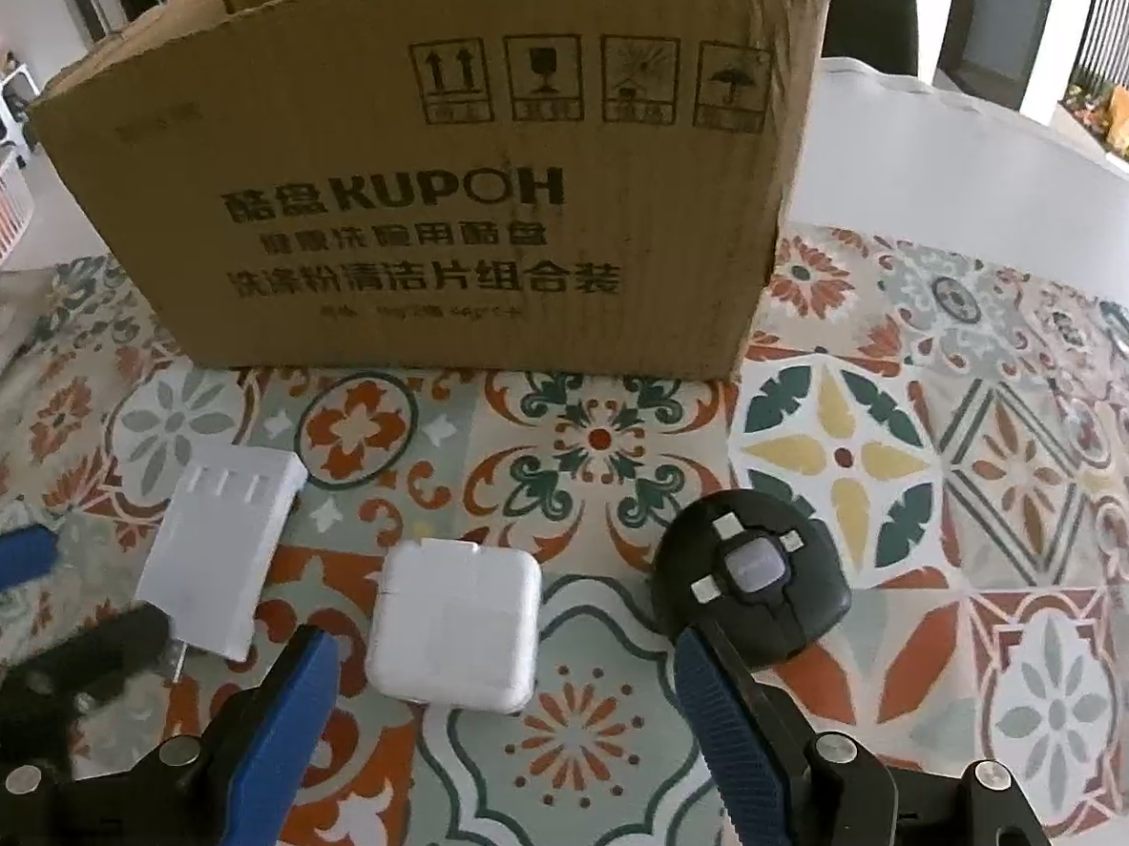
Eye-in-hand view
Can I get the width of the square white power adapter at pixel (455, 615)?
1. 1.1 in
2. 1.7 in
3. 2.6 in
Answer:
2. 1.7 in
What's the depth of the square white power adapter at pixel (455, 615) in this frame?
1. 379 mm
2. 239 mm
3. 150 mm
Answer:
3. 150 mm
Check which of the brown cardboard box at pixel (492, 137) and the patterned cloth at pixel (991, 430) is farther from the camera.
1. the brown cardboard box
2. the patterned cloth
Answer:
2. the patterned cloth
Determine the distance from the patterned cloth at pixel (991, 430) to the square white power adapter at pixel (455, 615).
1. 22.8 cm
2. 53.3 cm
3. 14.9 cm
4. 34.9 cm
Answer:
1. 22.8 cm
